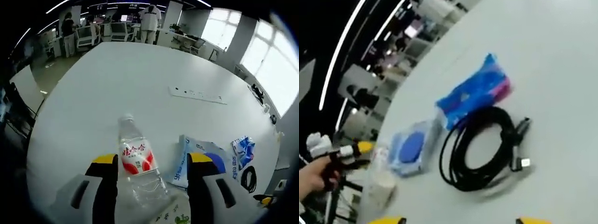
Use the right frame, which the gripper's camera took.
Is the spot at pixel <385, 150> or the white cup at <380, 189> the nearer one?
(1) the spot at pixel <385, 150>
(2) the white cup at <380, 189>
(2)
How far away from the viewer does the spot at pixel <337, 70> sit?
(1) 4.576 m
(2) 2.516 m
(1)
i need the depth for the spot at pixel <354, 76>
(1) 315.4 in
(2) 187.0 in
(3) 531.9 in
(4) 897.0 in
(2)
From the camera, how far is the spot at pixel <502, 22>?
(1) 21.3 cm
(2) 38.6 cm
(2)
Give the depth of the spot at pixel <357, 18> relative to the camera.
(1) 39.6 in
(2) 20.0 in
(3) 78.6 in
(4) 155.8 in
(4)
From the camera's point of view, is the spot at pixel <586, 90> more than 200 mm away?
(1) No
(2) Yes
(1)
